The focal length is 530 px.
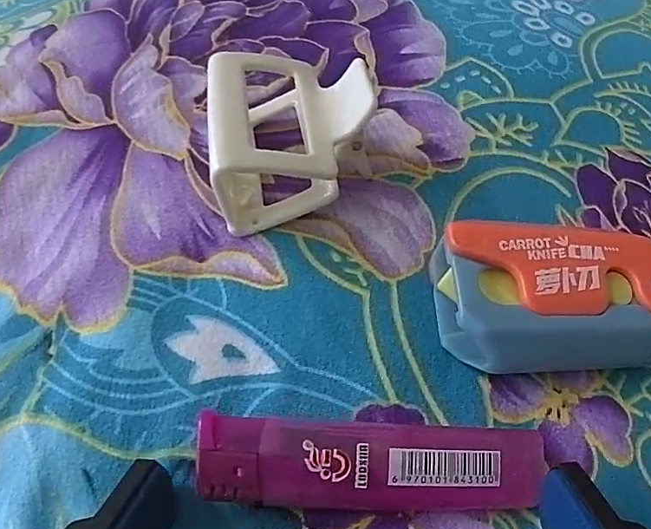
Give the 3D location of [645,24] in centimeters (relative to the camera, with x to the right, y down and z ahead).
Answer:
(17.1, -13.7, 23.2)

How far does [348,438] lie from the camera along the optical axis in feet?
0.363

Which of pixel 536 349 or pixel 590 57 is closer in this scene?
pixel 536 349

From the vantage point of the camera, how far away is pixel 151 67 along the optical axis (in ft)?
0.638

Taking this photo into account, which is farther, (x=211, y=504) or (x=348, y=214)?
(x=348, y=214)

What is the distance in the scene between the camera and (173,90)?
186 mm

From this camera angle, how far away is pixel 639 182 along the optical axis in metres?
0.176

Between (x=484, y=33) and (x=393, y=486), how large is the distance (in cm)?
19.2

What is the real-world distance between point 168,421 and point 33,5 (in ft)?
0.773

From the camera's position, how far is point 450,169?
0.554ft

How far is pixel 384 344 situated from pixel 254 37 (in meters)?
0.142

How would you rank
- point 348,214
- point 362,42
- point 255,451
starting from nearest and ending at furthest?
point 255,451 → point 348,214 → point 362,42

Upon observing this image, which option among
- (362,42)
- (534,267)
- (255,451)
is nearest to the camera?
(255,451)

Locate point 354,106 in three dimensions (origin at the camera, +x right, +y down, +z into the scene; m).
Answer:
(0.008, -0.045, 0.145)

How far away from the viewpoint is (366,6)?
0.721 ft

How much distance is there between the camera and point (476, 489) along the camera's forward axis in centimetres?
10.8

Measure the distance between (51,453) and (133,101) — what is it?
0.127 meters

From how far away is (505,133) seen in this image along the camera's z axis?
0.179 m

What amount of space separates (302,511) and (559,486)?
0.058 metres

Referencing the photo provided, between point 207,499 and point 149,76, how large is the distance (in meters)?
0.156

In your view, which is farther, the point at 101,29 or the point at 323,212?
the point at 101,29

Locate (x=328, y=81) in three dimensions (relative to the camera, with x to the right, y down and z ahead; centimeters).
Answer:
(0.0, -6.9, 19.2)

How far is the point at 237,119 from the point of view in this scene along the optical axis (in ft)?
0.460
